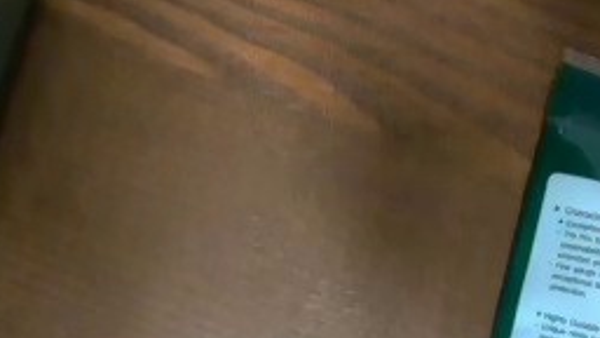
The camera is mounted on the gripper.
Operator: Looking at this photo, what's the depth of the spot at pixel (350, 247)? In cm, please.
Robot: about 26 centimetres
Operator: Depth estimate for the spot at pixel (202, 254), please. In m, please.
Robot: about 0.26 metres
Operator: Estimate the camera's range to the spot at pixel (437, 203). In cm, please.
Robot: about 26 centimetres
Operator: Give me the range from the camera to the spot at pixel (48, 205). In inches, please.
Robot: about 11 inches
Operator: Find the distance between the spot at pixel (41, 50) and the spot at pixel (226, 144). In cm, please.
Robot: about 7 centimetres
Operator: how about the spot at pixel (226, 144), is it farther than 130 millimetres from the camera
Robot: yes
